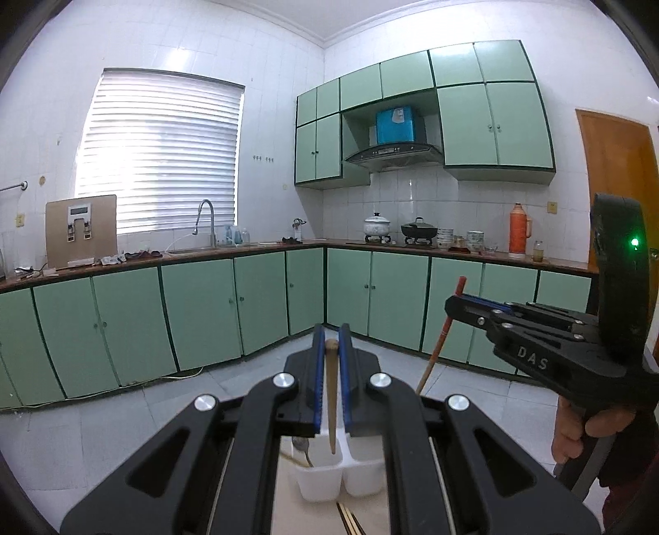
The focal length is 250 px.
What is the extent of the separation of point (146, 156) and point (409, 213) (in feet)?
7.512

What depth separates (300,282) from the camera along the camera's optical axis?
2.039 metres

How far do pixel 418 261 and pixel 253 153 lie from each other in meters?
1.743

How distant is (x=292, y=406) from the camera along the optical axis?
7.0 cm

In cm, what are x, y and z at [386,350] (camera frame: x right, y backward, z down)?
(42.7, -184.8, 61.5)

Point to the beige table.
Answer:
(284, 498)

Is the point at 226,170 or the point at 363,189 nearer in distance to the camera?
the point at 226,170

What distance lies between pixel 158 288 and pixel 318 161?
176.8 centimetres

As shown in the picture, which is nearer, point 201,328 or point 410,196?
point 201,328

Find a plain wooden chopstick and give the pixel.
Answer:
(332, 395)

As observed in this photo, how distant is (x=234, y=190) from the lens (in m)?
2.053

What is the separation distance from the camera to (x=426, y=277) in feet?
5.254

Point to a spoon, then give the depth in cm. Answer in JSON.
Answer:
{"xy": [301, 445], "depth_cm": 31.3}

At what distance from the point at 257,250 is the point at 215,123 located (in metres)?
1.263

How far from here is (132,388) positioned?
1099 mm

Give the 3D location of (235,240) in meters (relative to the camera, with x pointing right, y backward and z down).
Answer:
(-0.820, -2.075, -0.257)

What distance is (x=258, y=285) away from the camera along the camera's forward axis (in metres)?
1.715

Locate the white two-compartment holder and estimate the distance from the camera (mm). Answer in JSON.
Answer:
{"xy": [319, 484], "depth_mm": 277}

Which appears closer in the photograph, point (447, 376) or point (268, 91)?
point (447, 376)

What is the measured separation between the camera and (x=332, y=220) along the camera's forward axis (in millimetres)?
2828

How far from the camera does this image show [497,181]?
1597 mm
